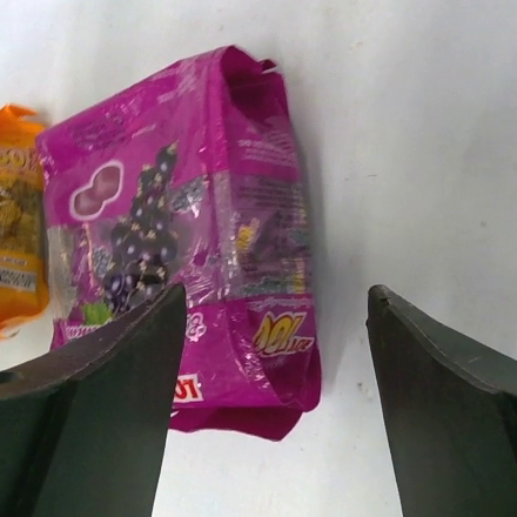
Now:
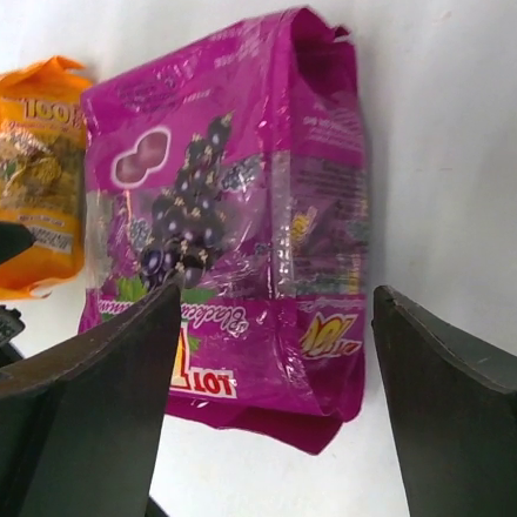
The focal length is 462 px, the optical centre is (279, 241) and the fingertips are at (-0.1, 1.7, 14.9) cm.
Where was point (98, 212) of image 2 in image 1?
[59, 245]
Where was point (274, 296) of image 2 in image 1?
[226, 299]
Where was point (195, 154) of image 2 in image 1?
[147, 182]
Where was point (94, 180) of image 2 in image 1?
[54, 216]
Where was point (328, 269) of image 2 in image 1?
[273, 272]
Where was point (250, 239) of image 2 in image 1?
[202, 252]
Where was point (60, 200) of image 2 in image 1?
[21, 240]
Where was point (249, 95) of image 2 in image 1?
[190, 125]
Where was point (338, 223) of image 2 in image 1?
[280, 231]
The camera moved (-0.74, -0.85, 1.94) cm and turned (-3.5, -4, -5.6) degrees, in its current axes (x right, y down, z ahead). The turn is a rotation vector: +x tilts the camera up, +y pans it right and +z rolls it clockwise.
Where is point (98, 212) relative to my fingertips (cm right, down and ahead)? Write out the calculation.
In image 1: (59, 245)
Lens distortion: small
Corrected for the turn = (59, 245) rotated by (3.5, 4, 5.6) degrees = (99, 198)
Disparity in y = 198 - 212 = -14 px
Pixels from centre = 198 - 241 = -43 px
Depth = (focal length * move down - pixels from centre * move ahead) / disparity = (462 * (-0.85) - (-43) * 1.94) / (-14) = (-392.7 - (-83.42)) / (-14) = -309.28 / (-14) = 22.1 cm
Right of the camera = (x - centre x) * depth / focal length = (98 - 279) * 22.1 / 462 = -8.7 cm
Down from the camera = (y - centre y) * depth / focal length = (212 - 241) * 22.1 / 462 = -1.4 cm
From the fingertips = (right, down, depth) - fingertips = (-8.7, -1.4, 22.1) - (-0.1, 1.7, 14.9) = (-8.6, -3.1, 7.2) cm
Between the fingers? no
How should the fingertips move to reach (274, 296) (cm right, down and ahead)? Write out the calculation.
In image 1: (226, 299)
Lens distortion: small
Corrected for the turn = (226, 299) rotated by (3.5, 4, 5.6) degrees = (255, 266)
Disparity in y = 266 - 296 = -30 px
Pixels from centre = 266 - 241 = 25 px
Depth = (focal length * move down - pixels from centre * move ahead) / disparity = (462 * (-0.85) - 25 * 1.94) / (-30) = (-392.7 - 48.5) / (-30) = -441.2 / (-30) = 14.7 cm
Right of the camera = (x - centre x) * depth / focal length = (274 - 279) * 14.7 / 462 = -0.2 cm
Down from the camera = (y - centre y) * depth / focal length = (296 - 241) * 14.7 / 462 = 1.8 cm
From the fingertips = (right, down, depth) - fingertips = (-0.2, 1.8, 14.7) - (-0.1, 1.7, 14.9) = (-0.1, 0.1, -0.2) cm
Between the fingers? yes
